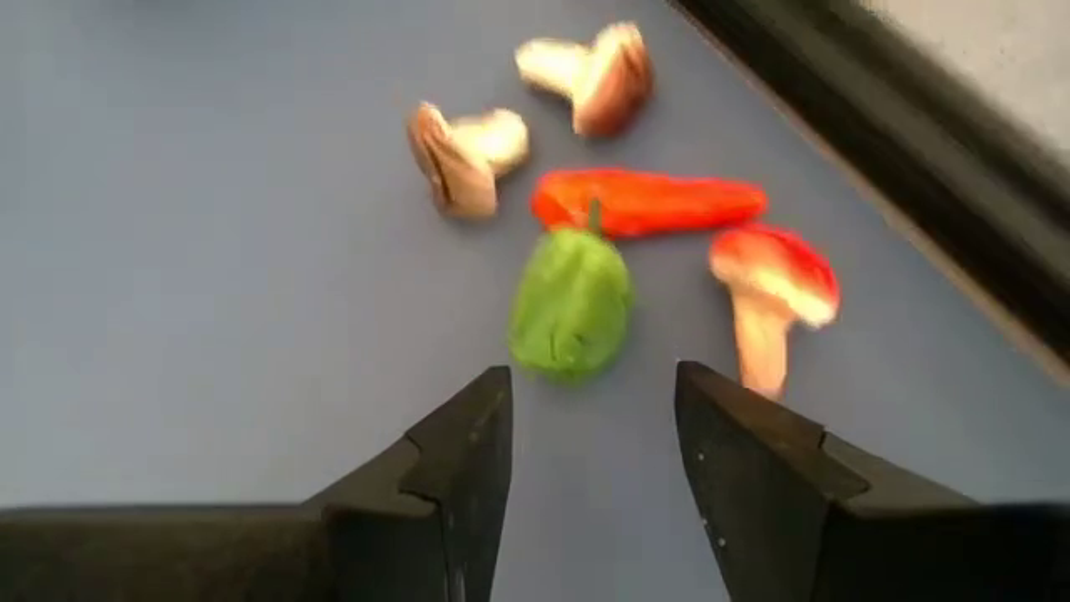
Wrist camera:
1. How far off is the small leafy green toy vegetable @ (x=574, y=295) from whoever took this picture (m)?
0.114 m
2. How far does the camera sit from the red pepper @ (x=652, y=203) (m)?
0.131 m
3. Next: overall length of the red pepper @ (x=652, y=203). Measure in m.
0.058 m
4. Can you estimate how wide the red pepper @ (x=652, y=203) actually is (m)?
0.015 m
